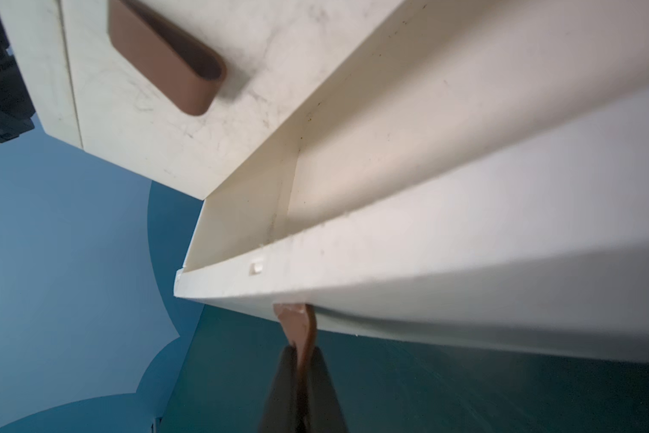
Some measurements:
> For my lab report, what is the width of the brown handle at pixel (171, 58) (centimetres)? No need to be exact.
around 2 cm
